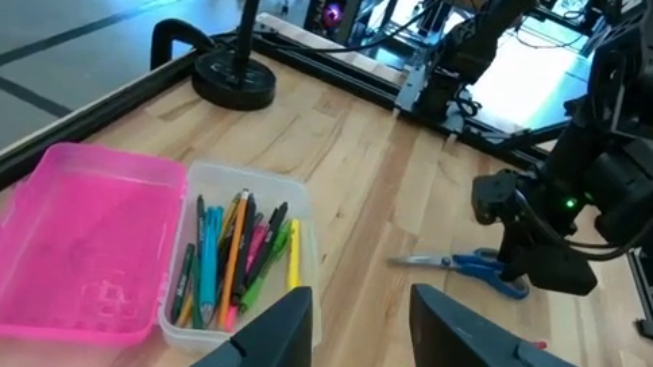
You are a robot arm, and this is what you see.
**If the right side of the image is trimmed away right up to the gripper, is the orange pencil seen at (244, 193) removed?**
no

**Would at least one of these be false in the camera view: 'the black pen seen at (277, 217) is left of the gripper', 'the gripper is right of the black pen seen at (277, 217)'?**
no

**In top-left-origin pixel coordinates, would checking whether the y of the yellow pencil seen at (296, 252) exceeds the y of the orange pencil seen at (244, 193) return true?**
yes

